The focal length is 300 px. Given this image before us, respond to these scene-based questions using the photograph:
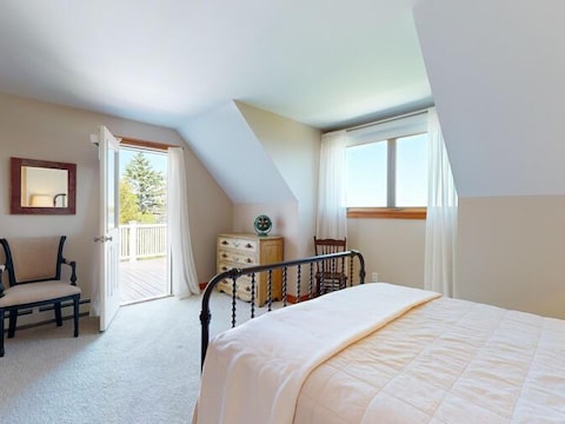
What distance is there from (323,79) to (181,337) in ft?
8.86

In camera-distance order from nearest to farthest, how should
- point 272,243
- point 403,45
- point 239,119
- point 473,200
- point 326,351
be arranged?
point 326,351 → point 403,45 → point 473,200 → point 239,119 → point 272,243

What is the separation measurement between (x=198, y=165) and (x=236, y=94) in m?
1.71

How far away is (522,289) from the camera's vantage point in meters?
2.38

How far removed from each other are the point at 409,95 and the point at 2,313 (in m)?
4.11

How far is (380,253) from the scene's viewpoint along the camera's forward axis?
3641 mm

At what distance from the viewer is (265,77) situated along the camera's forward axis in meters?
2.57

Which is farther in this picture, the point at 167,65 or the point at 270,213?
the point at 270,213

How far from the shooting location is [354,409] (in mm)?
820

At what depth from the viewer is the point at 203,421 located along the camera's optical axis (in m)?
1.16

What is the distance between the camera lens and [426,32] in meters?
1.83

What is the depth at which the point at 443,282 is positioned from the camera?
118 inches

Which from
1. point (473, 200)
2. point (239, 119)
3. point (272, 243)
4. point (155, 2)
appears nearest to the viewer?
point (155, 2)

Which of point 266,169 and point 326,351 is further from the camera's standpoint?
point 266,169

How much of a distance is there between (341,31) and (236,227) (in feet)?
11.1

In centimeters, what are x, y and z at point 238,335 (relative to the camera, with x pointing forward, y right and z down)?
(120, -19, 50)

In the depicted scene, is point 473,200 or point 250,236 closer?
point 473,200

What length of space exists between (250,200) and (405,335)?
3.45 metres

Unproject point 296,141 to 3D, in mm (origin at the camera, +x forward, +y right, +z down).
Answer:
(3812, 155, -899)

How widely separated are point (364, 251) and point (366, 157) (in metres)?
1.19

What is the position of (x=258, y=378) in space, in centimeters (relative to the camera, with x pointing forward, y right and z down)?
(100, -9, 56)

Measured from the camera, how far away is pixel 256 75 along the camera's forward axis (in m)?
2.54

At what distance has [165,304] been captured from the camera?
371 cm
